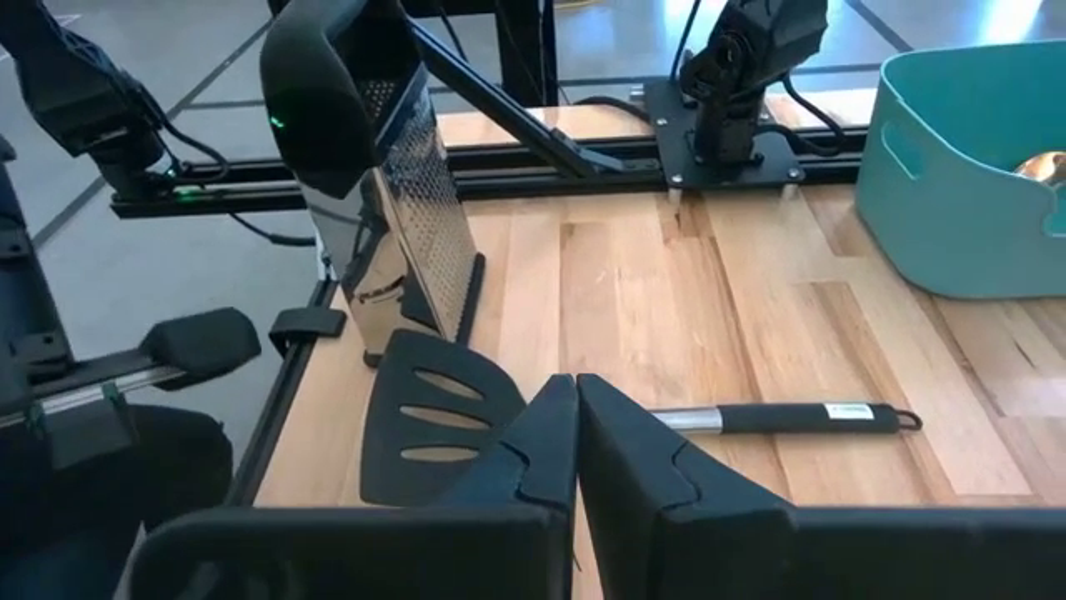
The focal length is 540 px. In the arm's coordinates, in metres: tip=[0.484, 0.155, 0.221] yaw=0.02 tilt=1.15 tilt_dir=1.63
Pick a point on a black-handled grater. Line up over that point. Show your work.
Black-handled grater: pixel (392, 219)
Going straight down, the gripper lands: below the image
Gap right in the image ≈ -0.099 m
Gap up in the image ≈ 0.193 m
Image right, in the arm's axes = (cos(yaw), sin(yaw)) = (cos(0.02), sin(0.02)) = (1.000, 0.020)
Image up, in the arm's axes = (-sin(yaw), cos(yaw)) = (-0.020, 1.000)
Move = gap right × image right + gap up × image up = -0.099 × (1.000, 0.020) + 0.193 × (-0.020, 1.000) = (-0.103, 0.191) m
Target = tip + move = (0.484, 0.155) + (-0.103, 0.191) = (0.381, 0.346) m
Distance to move = √((-0.103)² + 0.191²) = 0.217 m
Lined up before the move (within 0.02 m)? 0.217 ≥ 0.02, so no
